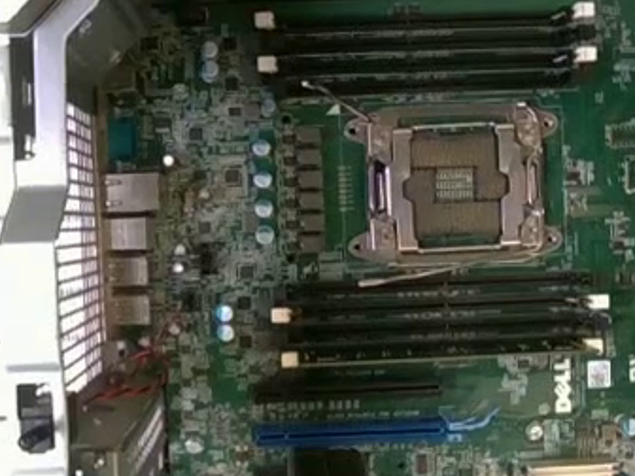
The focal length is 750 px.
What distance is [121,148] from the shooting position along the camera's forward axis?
0.34 meters

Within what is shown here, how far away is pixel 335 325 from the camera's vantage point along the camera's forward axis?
1.166 ft

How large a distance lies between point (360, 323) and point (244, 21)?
15.4 cm

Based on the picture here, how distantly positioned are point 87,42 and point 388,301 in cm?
18.3

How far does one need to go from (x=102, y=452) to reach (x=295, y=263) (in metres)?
0.14

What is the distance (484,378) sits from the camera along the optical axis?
1.203 ft

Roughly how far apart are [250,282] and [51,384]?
159mm

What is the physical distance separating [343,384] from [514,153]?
13.7 cm

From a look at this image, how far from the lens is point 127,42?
289mm

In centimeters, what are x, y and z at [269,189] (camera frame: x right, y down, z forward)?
(-2.3, -2.3, 35.5)

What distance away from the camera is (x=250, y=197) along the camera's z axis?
355 mm

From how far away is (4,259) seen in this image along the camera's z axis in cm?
20.2

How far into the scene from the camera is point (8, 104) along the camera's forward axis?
21.7 cm

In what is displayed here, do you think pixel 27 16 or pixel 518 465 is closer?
pixel 27 16

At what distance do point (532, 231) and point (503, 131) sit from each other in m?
0.05

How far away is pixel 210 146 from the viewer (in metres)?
0.35

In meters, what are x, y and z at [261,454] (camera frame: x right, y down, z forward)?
(-0.027, 0.104, 0.359)

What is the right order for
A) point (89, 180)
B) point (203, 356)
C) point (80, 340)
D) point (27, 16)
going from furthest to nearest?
1. point (203, 356)
2. point (89, 180)
3. point (80, 340)
4. point (27, 16)

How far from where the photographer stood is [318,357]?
35.3 centimetres

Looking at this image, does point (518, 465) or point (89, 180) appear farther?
point (518, 465)

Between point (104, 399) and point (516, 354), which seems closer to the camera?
point (104, 399)

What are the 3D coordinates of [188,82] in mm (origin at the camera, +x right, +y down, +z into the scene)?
(-62, -74, 354)

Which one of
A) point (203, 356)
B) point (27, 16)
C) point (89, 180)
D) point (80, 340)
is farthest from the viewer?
point (203, 356)
